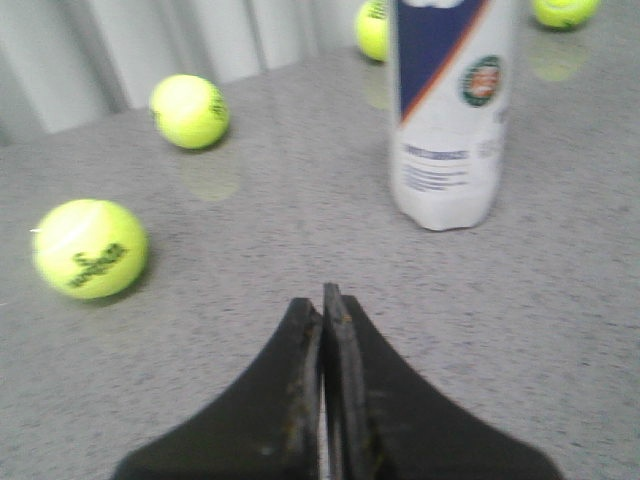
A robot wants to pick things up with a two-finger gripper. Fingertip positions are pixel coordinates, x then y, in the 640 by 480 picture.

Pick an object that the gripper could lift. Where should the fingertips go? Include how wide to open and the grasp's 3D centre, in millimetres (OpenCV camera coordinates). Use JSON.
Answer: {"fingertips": [[26, 266], [161, 233]], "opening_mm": 90, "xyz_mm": [-152, 21, 331]}

